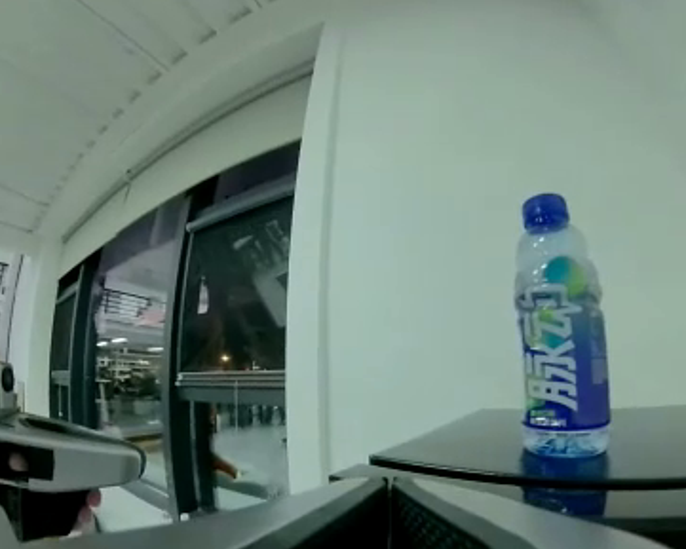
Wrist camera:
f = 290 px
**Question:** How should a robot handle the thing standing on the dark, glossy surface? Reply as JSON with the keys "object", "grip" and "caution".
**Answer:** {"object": "plastic drink bottle", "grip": "close gently around the middle of the body and keep it upright", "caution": "avoid squeezing hard, since the plastic can dent, and avoid tipping it over"}

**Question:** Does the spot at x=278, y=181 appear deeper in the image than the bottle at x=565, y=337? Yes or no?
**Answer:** Yes

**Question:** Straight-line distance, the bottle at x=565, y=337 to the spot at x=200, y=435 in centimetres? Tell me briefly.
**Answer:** Around 157 centimeters, point to point.

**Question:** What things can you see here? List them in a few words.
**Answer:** Drink bottle, glossy dark table, windows, blinds, pale wall, ceiling.

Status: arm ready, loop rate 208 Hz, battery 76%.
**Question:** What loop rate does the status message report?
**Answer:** The reported loop rate is 208 Hz.

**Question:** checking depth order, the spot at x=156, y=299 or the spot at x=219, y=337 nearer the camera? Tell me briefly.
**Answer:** Should be the spot at x=219, y=337.

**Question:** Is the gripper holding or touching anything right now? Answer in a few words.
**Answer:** Nothing that I can see.

